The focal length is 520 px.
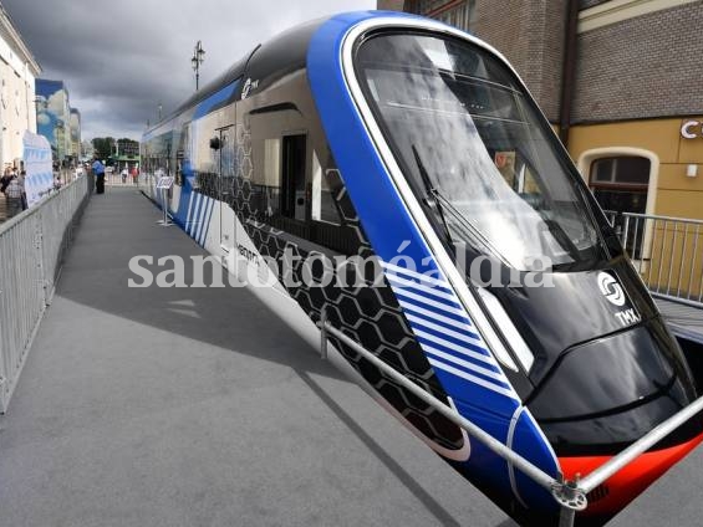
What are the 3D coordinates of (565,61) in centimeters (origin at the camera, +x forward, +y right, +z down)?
(1240, 508, -480)

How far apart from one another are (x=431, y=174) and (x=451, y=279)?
0.78 m

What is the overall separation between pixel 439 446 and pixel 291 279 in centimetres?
216

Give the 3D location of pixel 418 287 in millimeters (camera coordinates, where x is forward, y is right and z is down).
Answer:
(2969, 383, 139)

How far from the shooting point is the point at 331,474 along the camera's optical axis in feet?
8.75

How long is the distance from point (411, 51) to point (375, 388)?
2.40 m

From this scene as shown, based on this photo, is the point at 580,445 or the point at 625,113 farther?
the point at 625,113

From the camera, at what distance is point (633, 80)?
11.1m

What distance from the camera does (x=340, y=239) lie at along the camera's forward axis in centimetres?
365

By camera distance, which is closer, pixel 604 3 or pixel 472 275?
pixel 472 275

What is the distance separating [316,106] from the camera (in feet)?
12.7

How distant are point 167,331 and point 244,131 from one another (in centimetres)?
255

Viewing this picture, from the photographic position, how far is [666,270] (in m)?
10.3

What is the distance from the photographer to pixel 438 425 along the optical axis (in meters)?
2.95

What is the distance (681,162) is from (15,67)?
47.8 metres

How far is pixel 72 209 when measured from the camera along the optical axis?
12216 millimetres

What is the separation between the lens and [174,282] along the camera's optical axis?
685 centimetres

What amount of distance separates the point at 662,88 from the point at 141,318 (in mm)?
10799

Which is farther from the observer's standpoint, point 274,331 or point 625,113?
point 625,113

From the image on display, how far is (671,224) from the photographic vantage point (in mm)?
10352

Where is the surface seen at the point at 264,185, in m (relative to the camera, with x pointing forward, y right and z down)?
(5.34, -0.90, -0.81)

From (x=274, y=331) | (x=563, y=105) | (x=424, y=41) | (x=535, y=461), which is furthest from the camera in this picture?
(x=563, y=105)

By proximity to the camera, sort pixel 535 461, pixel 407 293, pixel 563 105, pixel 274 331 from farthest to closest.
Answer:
pixel 563 105 > pixel 274 331 > pixel 407 293 > pixel 535 461
